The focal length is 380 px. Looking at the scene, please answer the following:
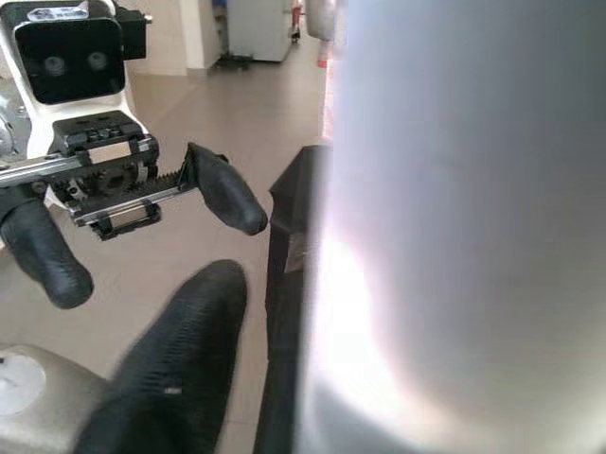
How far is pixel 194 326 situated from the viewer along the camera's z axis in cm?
7.3

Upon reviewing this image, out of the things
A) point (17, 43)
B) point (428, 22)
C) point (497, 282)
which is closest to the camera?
point (497, 282)

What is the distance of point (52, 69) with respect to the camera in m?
0.16

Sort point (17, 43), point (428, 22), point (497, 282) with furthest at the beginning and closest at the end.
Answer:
point (17, 43)
point (428, 22)
point (497, 282)

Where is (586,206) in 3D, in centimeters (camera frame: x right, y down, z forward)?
(5.4, -0.4, 7.3)

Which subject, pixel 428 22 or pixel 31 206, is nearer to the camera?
pixel 428 22

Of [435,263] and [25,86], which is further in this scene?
[25,86]

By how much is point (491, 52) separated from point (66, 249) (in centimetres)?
16.1

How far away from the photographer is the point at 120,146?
181 millimetres

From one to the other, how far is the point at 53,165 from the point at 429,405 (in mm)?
176

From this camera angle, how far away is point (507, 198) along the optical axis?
60 millimetres

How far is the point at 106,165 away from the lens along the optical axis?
0.18 metres

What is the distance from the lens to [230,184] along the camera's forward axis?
17.7cm

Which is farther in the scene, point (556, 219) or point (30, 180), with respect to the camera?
point (30, 180)

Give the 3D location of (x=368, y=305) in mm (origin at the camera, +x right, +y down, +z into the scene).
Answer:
(13, 16, 75)

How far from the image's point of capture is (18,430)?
285 millimetres

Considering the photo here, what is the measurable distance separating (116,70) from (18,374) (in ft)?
0.86

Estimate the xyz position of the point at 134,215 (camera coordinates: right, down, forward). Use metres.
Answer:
(-0.086, -0.005, 0.197)

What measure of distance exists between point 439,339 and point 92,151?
0.555 feet

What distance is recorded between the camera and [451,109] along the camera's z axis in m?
0.08

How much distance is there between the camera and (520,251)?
5.9 cm

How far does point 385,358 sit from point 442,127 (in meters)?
0.05
